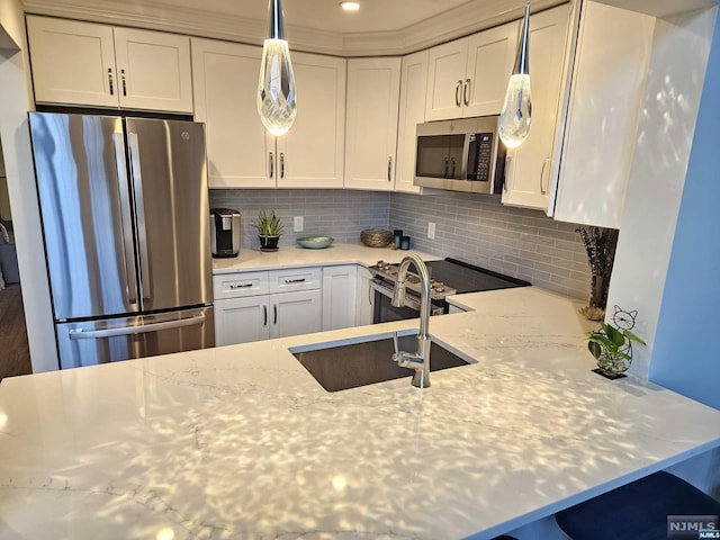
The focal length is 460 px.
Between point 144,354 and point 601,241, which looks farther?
point 144,354

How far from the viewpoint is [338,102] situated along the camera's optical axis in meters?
3.28

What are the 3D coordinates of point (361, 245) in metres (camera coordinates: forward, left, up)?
(3.76, -0.01, 0.20)

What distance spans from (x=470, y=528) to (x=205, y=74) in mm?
2874

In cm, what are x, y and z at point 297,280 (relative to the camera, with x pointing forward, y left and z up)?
(307, 42, -7)

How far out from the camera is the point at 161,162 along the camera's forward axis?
2.45m

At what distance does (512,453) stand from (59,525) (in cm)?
94

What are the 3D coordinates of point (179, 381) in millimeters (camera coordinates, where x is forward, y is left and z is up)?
(1383, 542, -336)

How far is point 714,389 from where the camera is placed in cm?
156

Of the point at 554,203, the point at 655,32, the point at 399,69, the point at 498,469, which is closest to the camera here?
the point at 498,469

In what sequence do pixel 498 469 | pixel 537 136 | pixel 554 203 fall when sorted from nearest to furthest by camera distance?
pixel 498 469
pixel 554 203
pixel 537 136

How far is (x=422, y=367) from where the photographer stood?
4.48 feet

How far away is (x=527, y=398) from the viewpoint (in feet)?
4.39

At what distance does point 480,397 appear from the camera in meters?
1.34

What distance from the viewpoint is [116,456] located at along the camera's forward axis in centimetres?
103

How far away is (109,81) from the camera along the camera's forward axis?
8.64 feet

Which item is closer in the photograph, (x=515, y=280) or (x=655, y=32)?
(x=655, y=32)

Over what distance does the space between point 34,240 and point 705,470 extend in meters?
3.08

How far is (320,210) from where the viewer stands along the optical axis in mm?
3719

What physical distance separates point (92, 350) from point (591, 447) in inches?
95.3

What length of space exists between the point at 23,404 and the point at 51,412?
102 mm

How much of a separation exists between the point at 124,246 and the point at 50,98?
3.10ft

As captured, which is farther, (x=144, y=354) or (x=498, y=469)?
(x=144, y=354)
